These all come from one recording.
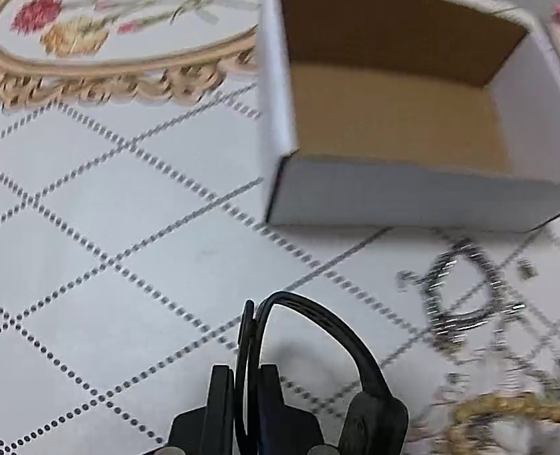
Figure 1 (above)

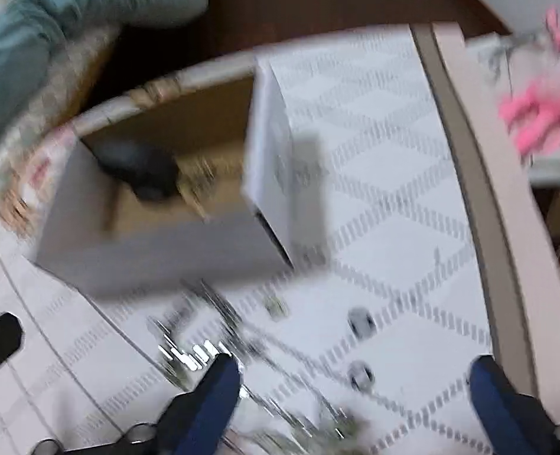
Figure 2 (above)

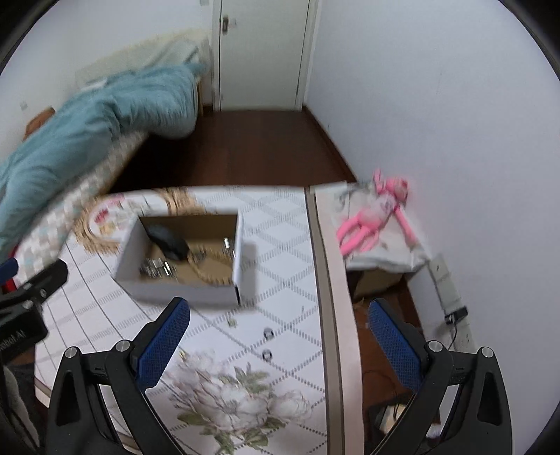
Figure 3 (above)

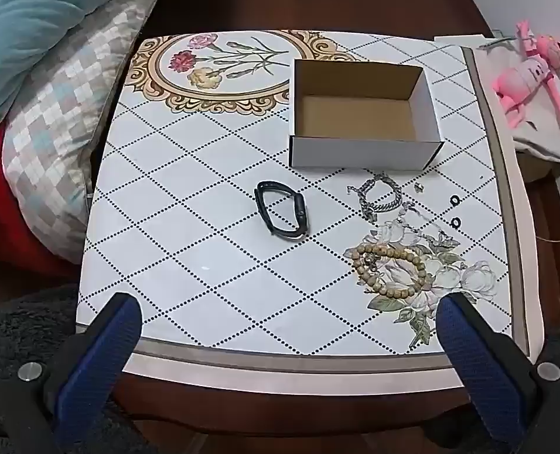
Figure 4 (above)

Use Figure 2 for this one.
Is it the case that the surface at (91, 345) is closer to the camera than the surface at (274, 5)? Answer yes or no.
yes
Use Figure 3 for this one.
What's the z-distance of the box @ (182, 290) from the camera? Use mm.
247
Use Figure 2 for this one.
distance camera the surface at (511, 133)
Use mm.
500
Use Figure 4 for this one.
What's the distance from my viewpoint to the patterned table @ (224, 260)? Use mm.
404
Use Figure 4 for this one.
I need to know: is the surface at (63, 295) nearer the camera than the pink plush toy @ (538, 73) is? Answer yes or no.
yes
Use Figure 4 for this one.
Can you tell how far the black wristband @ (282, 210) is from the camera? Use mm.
424
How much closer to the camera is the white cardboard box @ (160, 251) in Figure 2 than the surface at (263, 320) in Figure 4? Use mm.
179
